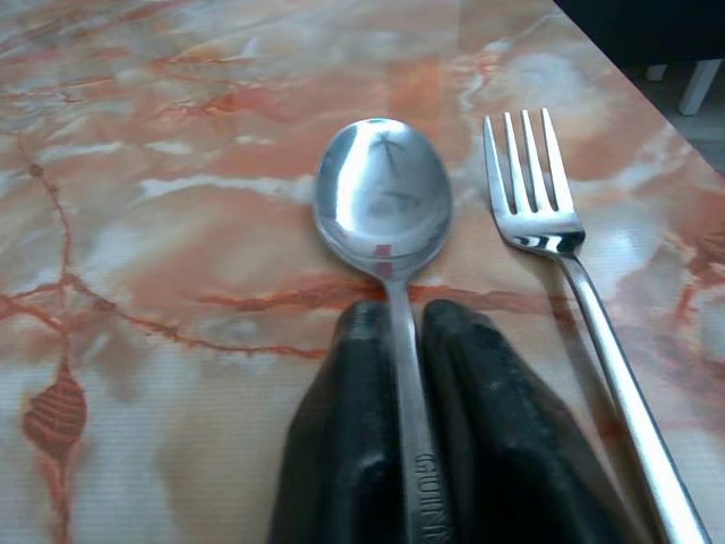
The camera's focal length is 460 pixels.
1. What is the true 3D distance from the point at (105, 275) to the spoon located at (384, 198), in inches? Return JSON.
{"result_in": 3.4}
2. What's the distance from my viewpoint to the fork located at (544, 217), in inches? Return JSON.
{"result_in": 5.0}
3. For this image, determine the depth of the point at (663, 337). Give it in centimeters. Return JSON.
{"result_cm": 10.1}
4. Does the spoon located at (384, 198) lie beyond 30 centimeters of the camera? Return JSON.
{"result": false}
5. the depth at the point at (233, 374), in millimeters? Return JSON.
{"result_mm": 109}
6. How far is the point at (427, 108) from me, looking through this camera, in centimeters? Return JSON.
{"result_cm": 18.4}
